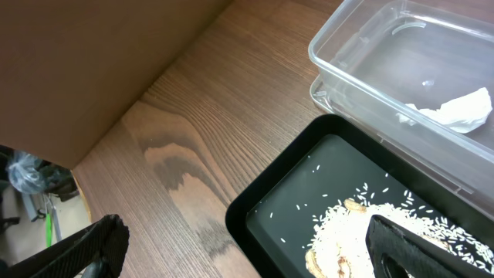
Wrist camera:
lateral correction for the white tissue	right
the white tissue camera depth	24.9 centimeters
L/R of the black tray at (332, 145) w.r.t. gripper	right
